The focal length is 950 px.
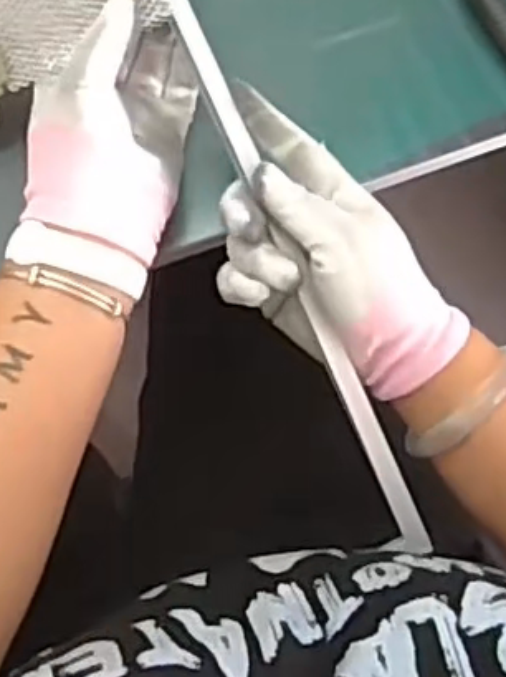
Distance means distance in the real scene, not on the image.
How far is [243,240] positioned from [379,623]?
198 mm

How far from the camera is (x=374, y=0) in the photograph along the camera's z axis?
47.46 inches

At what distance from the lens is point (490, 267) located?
3.894ft

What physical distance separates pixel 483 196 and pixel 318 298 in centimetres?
74.6

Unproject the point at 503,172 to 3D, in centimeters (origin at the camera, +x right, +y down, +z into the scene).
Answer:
(31.7, -20.9, 117.6)

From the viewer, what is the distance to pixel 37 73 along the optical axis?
48.5 cm

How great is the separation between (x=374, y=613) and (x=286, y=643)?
0.04 metres

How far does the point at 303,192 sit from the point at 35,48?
161mm

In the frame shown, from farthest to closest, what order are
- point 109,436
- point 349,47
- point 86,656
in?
point 349,47, point 109,436, point 86,656

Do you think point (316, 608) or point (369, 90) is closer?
point (316, 608)

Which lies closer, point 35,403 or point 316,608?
point 316,608

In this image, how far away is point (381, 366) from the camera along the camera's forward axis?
47.5cm

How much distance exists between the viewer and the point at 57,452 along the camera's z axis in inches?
17.48

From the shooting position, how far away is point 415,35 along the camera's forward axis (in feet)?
3.92

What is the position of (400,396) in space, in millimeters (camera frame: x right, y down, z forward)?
(75, 28, 480)

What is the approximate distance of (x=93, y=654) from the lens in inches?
13.58

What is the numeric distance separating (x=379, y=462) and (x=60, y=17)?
28.2 centimetres

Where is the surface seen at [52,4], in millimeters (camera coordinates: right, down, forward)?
(-106, -175, 483)

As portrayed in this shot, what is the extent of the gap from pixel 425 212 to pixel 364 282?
27.99 inches

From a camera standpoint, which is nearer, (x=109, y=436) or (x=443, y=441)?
(x=443, y=441)

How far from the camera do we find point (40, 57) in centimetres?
48.4

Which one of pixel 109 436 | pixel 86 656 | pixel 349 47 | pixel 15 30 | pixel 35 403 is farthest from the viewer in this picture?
pixel 349 47

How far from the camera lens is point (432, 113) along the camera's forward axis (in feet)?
4.00
